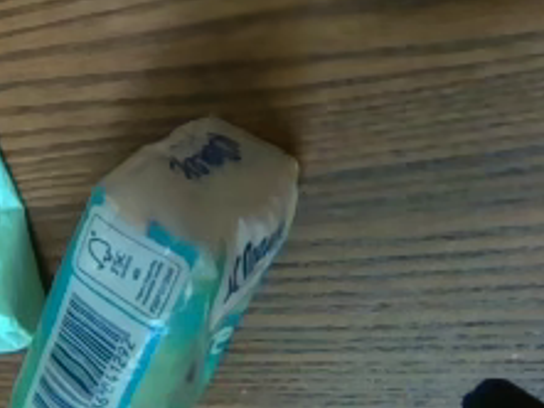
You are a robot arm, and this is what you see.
Operator: Please report the distance between the lens and the spot at pixel [190, 229]. Answer in m.
Robot: approx. 0.122 m
Operator: What depth would a depth sensor at the camera report for the spot at pixel [464, 33] in m?
Robot: approx. 0.153 m
Operator: quick q: the spot at pixel [336, 38] under 0.1 m from the cam? Write 1 for yes and 0 for no.
Robot: 0
Operator: How far off is the spot at pixel [190, 229] from the spot at pixel [464, 33] in m?
Robot: approx. 0.067 m
Operator: In this image, which is closer: the spot at pixel [419, 190] or the spot at pixel [161, 244]?
Robot: the spot at pixel [161, 244]
